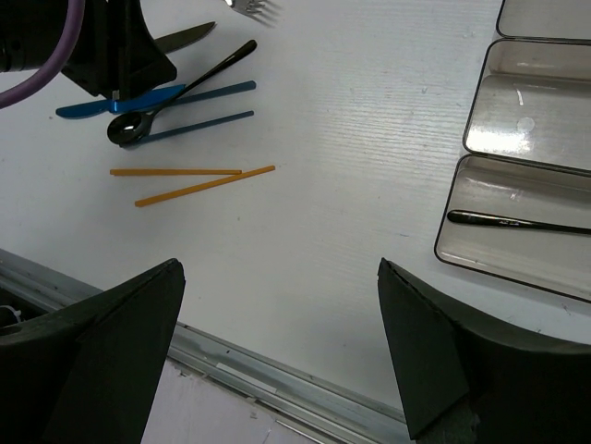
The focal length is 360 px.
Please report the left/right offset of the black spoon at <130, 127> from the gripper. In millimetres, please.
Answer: 190 mm to the left
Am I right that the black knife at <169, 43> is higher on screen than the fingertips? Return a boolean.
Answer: True
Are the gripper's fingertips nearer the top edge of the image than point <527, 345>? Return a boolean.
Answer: True
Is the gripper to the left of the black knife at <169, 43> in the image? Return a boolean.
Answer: False
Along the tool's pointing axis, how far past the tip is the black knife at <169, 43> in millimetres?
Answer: 348 mm
